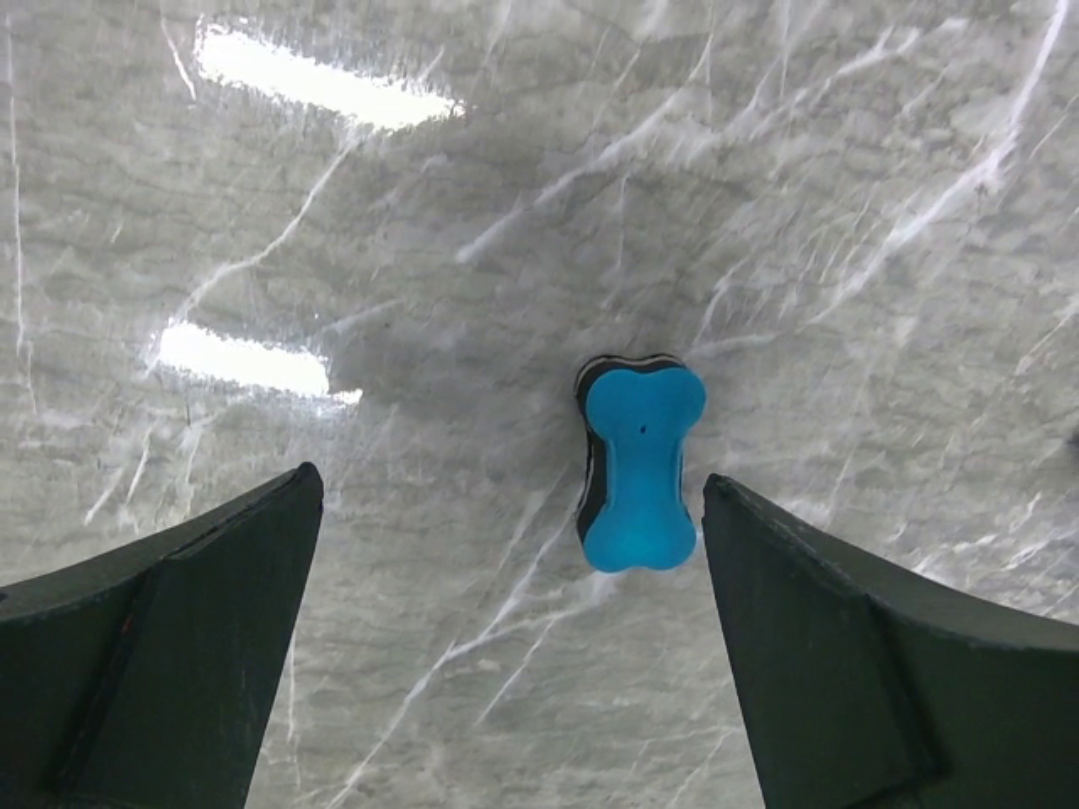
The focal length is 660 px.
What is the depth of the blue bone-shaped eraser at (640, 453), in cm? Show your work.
Physical span ≈ 7.0 cm
Opposite edges: (640, 359), (640, 565)
Span in pixels = 565 - 359 = 206 px
Depth = focal length × physical span / span in pixels = 660 × 7.0 / 206 = 22.4 cm
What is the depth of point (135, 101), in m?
0.18
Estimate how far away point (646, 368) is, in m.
0.21
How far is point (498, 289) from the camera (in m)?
0.21
